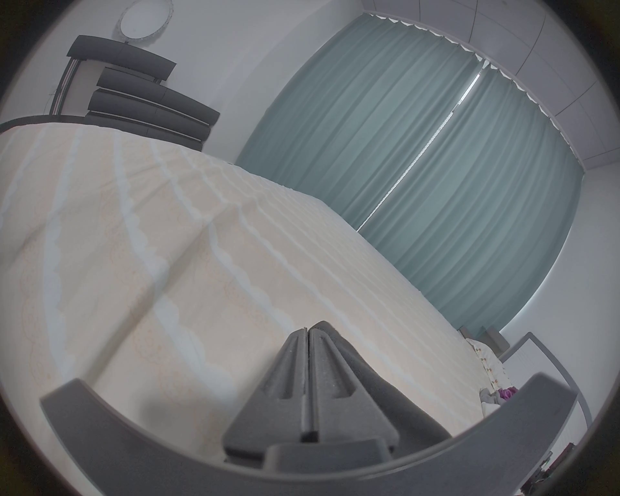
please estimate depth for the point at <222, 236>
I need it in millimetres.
180
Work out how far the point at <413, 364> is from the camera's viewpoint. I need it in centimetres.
21.3
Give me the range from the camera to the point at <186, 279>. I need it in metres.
0.111
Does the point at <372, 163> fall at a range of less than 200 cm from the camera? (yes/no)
Yes
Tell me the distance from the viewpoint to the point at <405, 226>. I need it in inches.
48.6
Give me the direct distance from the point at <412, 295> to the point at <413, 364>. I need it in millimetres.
478
